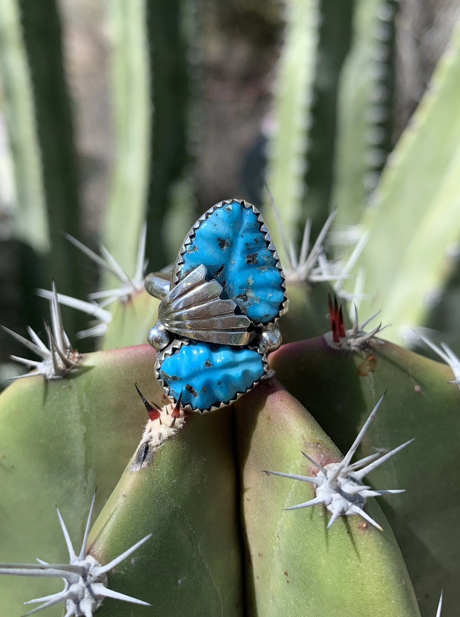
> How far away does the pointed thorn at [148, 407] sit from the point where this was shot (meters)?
approximately 0.119 m
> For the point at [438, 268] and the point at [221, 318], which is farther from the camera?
the point at [438, 268]
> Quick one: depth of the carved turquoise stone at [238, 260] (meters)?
approximately 0.131 m
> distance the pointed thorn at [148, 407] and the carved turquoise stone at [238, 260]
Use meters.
approximately 0.031 m
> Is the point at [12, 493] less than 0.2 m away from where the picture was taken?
yes
